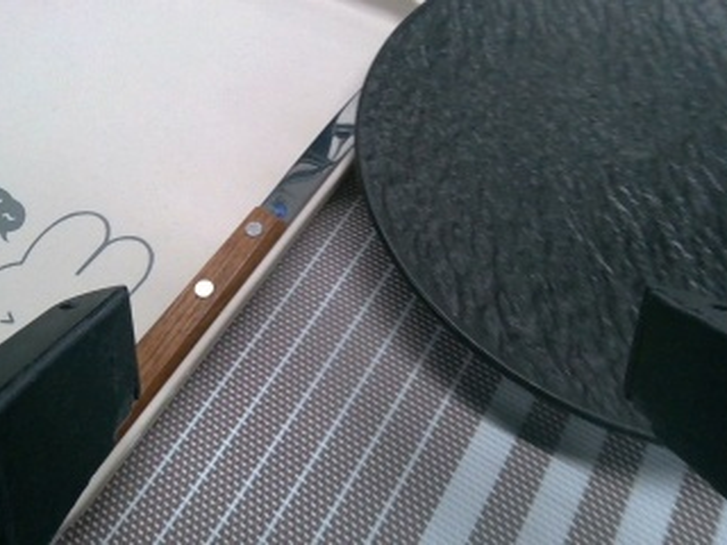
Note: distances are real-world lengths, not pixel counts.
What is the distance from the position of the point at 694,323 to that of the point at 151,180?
0.608 feet

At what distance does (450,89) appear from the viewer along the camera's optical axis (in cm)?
19.5

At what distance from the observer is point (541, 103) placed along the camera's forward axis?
0.199 metres

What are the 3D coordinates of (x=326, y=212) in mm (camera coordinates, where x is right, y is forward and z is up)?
(-15, 191, 23)

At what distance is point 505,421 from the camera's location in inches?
6.21

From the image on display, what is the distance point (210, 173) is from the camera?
7.77 inches

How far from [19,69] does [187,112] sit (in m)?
0.089

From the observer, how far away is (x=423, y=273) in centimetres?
15.2

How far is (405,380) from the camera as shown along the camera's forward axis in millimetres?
163

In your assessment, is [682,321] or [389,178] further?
[389,178]

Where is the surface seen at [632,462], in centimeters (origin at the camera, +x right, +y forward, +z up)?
(8.1, 15.3, -5.7)

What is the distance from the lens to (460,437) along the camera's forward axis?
0.510ft

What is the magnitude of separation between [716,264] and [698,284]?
11 mm

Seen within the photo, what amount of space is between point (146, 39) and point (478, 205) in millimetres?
179

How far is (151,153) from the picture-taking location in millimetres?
201

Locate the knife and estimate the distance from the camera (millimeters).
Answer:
(228, 266), 165 millimeters

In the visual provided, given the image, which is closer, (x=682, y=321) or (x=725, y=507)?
(x=682, y=321)
